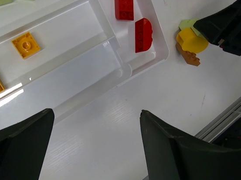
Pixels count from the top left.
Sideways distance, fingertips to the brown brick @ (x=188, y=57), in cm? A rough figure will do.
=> 20 to the right
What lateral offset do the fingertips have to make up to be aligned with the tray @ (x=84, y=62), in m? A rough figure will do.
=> 0.03 to the left
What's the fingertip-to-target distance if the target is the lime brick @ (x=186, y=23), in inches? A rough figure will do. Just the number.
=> 14
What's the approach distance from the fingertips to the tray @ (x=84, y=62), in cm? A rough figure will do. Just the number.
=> 17
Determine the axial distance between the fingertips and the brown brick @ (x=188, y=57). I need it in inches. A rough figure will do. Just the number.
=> 9
